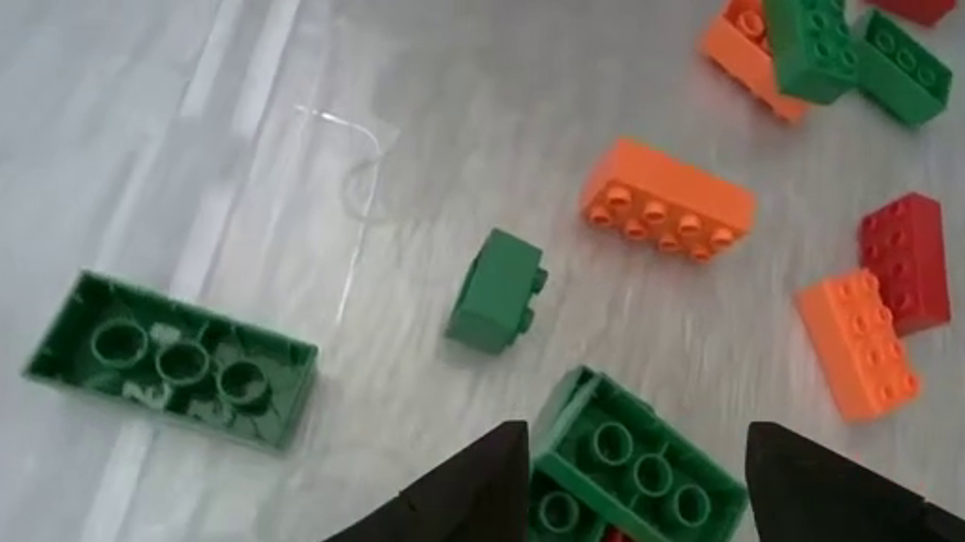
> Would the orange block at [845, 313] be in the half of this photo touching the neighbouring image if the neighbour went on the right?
yes
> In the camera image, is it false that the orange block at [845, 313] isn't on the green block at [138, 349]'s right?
yes
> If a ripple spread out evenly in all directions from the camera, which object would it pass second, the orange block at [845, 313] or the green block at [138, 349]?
the orange block
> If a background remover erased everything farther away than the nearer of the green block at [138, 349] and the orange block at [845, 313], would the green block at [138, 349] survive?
yes
